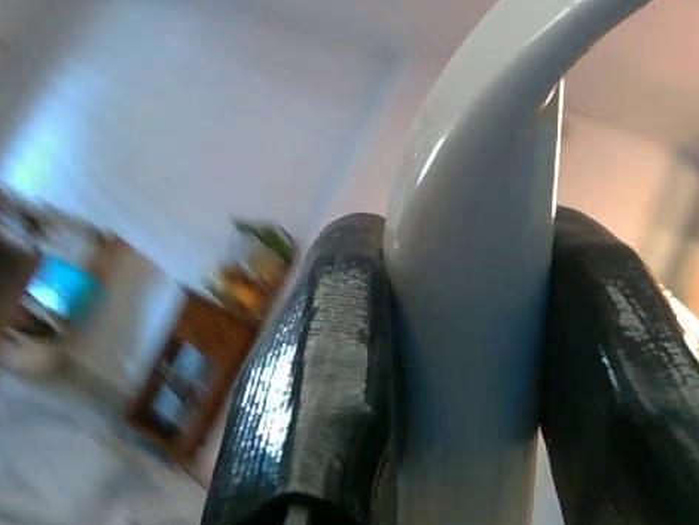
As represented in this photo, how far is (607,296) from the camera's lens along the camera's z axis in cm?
6.5

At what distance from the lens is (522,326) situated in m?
0.073

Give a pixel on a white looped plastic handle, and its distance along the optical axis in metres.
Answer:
(475, 211), 0.067 metres

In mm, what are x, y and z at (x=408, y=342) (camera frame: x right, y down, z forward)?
(7, 10, 74)

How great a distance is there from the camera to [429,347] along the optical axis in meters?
0.074

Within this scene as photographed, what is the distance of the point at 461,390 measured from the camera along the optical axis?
0.078 meters

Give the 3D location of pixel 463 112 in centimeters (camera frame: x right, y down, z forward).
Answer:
(1.2, -1.6, 6.4)

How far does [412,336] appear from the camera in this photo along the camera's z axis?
0.074 meters

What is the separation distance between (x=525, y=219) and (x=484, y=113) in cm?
1.3

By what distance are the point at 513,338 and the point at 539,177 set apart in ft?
0.066

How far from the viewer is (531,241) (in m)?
0.069

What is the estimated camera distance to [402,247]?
0.230 ft

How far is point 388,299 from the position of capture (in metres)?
0.071

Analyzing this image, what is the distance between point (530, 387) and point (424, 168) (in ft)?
0.106
